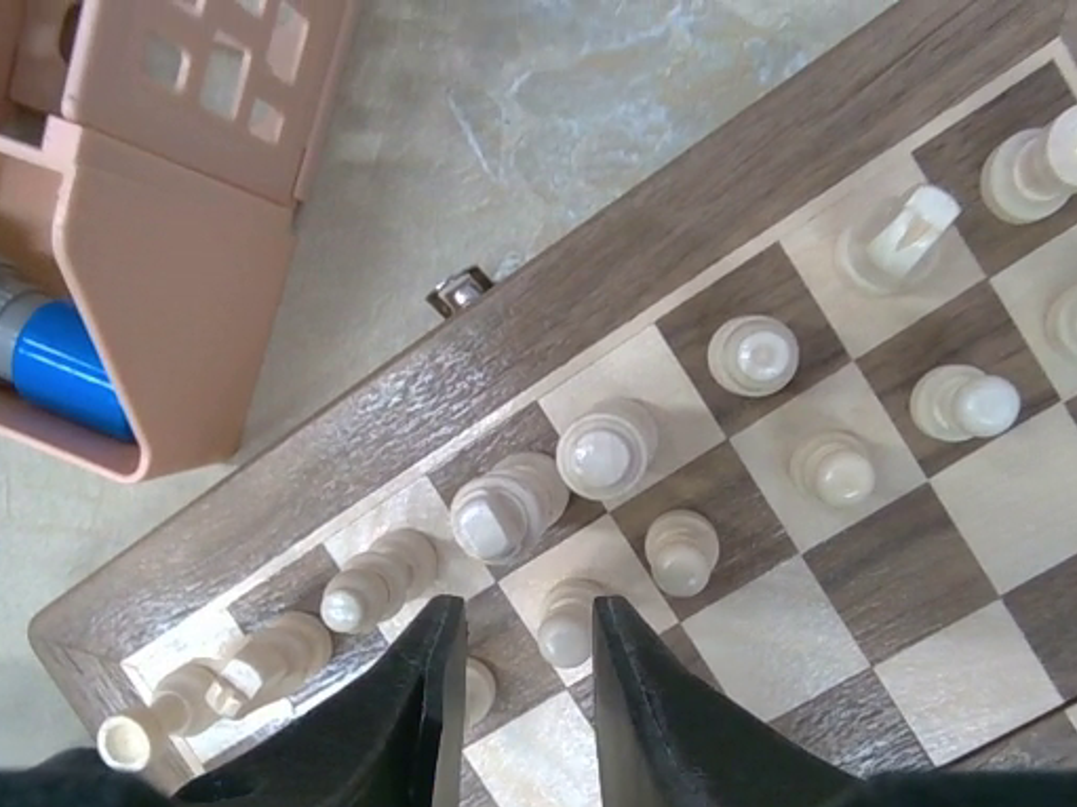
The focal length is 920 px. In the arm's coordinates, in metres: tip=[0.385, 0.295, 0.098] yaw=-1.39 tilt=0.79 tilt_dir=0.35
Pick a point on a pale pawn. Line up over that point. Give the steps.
Pale pawn: at (679, 538)
Going straight down, the gripper lands at: (575, 556)
Offset right in the picture ~ 0.023 m
Offset up in the picture ~ 0.006 m
Picture right, in the arm's axes = (cos(yaw), sin(yaw)) = (cos(-1.39), sin(-1.39)) = (0.180, -0.984)
Picture up, in the arm's axes = (-sin(yaw), cos(yaw)) = (0.984, 0.180)
Move = offset right * picture right + offset up * picture up = 0.023 * (0.180, -0.984) + 0.006 * (0.984, 0.180) = (0.010, -0.022) m
New position = tip + move = (0.385, 0.295) + (0.010, -0.022) = (0.395, 0.273) m
Distance to move = sqrt(0.010**2 + (-0.022)**2) = 0.024 m
Already lined up (within 0.02 m)? 0.024 >= 0.02, so no
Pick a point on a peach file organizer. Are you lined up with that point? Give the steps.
Peach file organizer: at (83, 135)
Going straight down, the gripper lands at: (575, 556)
Offset right in the picture ~ -0.068 m
Offset up in the picture ~ 0.077 m
Picture right, in the arm's axes = (cos(yaw), sin(yaw)) = (cos(-1.39), sin(-1.39)) = (0.180, -0.984)
Picture up, in the arm's axes = (-sin(yaw), cos(yaw)) = (0.984, 0.180)
Move = offset right * picture right + offset up * picture up = -0.068 * (0.180, -0.984) + 0.077 * (0.984, 0.180) = (0.064, 0.081) m
New position = tip + move = (0.385, 0.295) + (0.064, 0.081) = (0.449, 0.376) m
Distance to move = sqrt(0.064**2 + 0.081**2) = 0.103 m
Lined up (within 0.02 m)? 0.103 >= 0.02, so no
